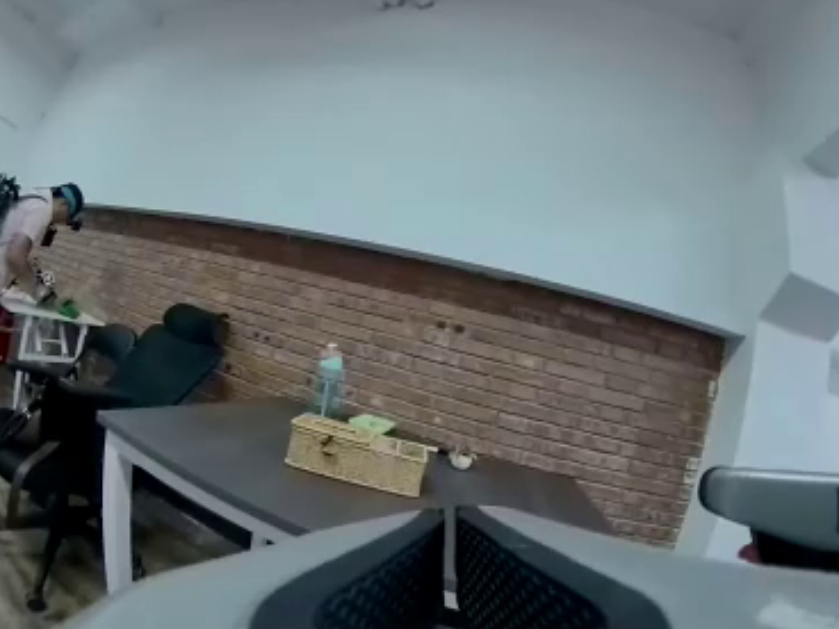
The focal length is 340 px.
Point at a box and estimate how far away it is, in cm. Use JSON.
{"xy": [356, 450], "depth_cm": 72.6}
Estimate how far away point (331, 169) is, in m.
1.323
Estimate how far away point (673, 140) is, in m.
1.192
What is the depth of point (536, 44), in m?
1.287
